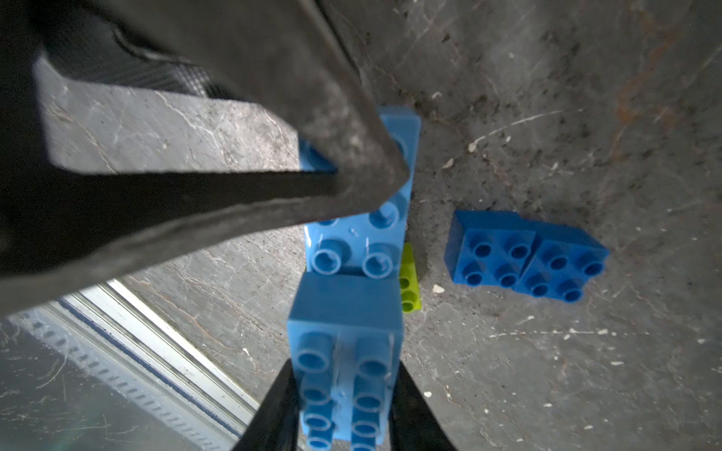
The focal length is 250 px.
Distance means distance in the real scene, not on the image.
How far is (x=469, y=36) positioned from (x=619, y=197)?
106 millimetres

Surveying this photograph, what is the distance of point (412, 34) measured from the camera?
0.10 metres

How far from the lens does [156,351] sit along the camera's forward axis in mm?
222

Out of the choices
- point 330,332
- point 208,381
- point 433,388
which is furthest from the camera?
point 208,381

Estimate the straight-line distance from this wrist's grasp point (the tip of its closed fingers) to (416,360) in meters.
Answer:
0.12

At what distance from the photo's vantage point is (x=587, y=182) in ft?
0.40

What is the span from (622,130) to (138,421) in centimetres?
46.8

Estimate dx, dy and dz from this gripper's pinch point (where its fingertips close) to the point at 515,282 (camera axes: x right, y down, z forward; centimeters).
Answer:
(8.2, -2.5, 3.0)

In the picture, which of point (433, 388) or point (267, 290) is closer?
point (267, 290)

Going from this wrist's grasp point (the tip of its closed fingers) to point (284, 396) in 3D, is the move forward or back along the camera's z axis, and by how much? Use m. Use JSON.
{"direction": "back", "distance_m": 0.022}

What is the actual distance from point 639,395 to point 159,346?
1.270 ft

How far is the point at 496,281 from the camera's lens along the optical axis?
0.13 meters

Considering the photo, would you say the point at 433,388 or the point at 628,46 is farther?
the point at 433,388

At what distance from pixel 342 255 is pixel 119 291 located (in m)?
0.21

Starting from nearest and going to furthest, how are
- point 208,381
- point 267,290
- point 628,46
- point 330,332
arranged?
1. point 330,332
2. point 628,46
3. point 267,290
4. point 208,381

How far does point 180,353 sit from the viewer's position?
222mm

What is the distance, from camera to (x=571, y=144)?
11.4cm

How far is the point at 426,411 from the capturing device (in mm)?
68

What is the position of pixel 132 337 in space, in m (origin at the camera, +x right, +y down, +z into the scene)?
(-0.185, 0.089, 0.217)

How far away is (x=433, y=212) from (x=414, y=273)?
32mm

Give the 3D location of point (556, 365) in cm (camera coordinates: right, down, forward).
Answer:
(15.3, 9.5, 18.5)

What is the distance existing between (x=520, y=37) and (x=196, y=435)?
42.8 cm

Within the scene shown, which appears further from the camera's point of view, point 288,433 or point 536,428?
point 536,428

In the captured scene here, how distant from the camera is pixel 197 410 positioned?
10.42 inches

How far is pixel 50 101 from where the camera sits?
125 millimetres

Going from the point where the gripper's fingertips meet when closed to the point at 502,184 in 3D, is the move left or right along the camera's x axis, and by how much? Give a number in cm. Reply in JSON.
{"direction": "right", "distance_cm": 7.6}

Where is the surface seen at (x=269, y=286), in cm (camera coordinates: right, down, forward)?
(-5.3, 3.8, 17.2)
